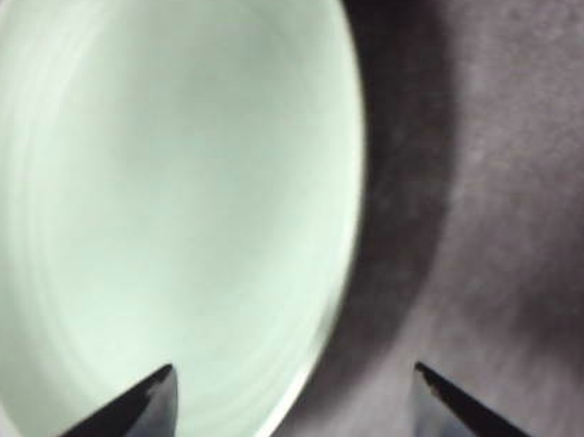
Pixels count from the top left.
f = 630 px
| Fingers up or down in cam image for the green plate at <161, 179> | Up |
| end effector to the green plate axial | 10 centimetres |
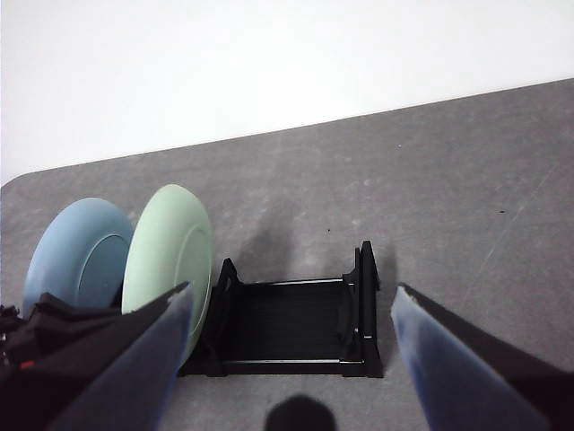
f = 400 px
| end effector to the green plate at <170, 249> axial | 19 centimetres |
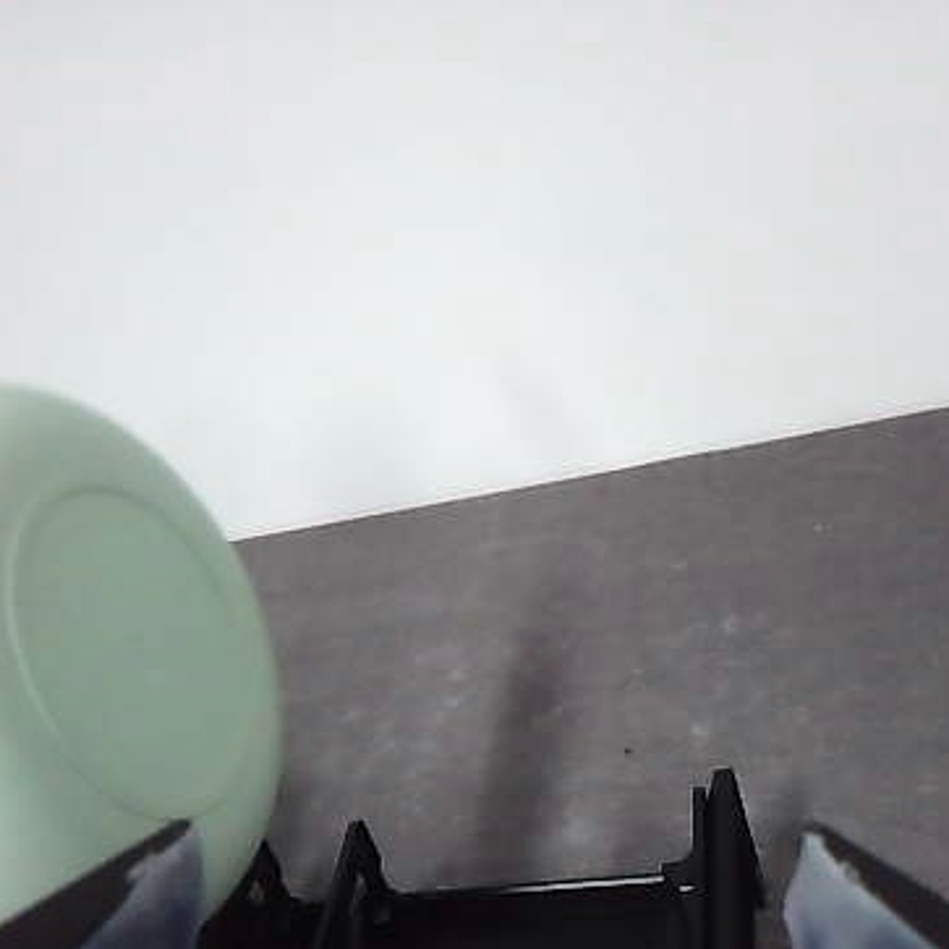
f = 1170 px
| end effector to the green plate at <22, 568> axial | 21 centimetres |
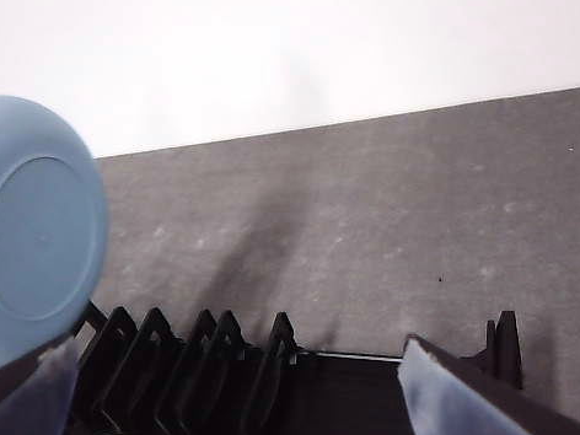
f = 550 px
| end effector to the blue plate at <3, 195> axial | 22 centimetres |
